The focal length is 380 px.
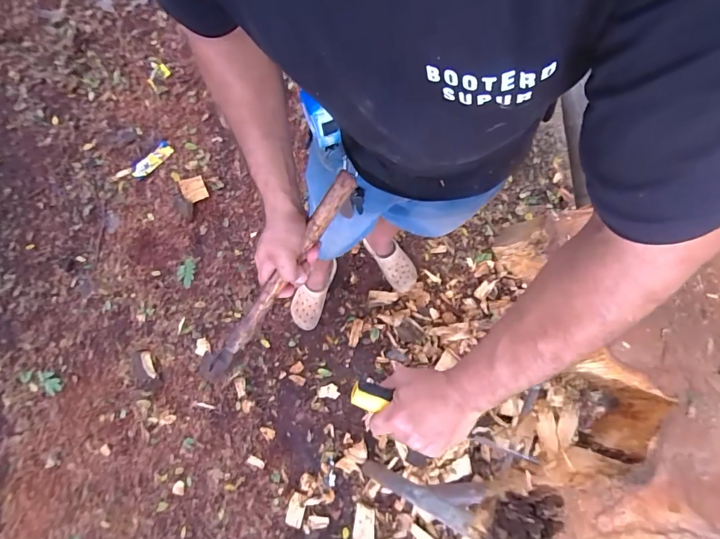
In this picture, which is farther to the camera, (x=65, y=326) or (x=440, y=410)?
(x=65, y=326)

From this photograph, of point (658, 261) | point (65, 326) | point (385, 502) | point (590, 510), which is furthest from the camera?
point (65, 326)

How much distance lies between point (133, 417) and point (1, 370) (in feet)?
1.686

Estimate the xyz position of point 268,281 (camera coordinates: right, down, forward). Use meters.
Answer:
(-0.121, 0.016, 0.505)

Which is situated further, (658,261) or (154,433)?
(154,433)

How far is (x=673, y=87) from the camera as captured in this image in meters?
0.190

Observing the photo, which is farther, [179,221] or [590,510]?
[179,221]

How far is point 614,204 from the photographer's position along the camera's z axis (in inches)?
9.81

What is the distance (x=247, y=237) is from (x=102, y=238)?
54.8cm

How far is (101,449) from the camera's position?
130.1 centimetres

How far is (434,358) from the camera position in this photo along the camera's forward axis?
1.321 m

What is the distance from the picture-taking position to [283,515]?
126.2cm

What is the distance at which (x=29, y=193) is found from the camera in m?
1.439

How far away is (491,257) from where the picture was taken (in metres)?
1.432

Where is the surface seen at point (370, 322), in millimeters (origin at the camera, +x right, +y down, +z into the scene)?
(40, 194, 1381)

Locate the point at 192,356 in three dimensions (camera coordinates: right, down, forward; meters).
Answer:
(-0.602, 0.313, 1.366)

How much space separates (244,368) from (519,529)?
110.1cm

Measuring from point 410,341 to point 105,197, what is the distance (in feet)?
4.222

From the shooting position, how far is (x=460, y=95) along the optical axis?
11.19 inches

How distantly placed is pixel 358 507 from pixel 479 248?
99.6cm

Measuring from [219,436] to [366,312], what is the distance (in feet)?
2.180

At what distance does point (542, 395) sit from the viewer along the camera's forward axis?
487 millimetres

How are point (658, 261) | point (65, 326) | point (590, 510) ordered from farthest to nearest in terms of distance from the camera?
point (65, 326), point (590, 510), point (658, 261)
